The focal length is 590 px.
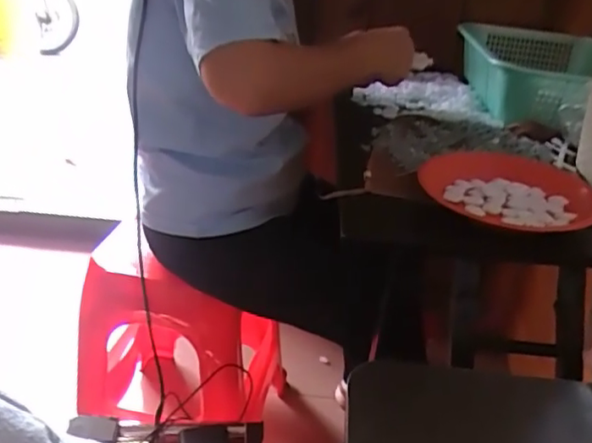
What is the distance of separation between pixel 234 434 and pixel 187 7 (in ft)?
2.06

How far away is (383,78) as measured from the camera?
0.89 meters

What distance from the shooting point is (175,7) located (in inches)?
23.29

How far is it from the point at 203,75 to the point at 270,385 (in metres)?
0.93

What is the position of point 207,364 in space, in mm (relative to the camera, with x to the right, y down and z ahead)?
(-183, 298, 1232)

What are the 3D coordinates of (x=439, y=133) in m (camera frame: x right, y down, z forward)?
(0.218, -0.135, 0.908)

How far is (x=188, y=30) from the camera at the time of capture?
611 millimetres

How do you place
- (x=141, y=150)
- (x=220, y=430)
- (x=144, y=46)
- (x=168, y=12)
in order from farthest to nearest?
1. (x=220, y=430)
2. (x=141, y=150)
3. (x=144, y=46)
4. (x=168, y=12)

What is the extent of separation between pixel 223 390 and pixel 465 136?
612mm

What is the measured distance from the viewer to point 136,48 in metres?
0.69

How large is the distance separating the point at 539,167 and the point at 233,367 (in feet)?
1.93

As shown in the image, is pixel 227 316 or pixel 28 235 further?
pixel 28 235

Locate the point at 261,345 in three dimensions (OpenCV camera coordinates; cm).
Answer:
(-7.9, 28.1, 134.4)

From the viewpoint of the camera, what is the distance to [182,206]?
89.4 centimetres

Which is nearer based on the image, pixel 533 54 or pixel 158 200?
pixel 158 200

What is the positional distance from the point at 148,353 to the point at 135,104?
858 millimetres

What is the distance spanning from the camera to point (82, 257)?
5.854ft

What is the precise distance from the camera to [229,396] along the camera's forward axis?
109.5cm

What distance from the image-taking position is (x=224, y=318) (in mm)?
956

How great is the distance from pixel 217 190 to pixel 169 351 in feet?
2.45

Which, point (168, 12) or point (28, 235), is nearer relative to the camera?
point (168, 12)

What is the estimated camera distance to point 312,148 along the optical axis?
99.7cm

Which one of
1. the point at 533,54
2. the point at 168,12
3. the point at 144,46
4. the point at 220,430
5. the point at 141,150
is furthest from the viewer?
the point at 533,54
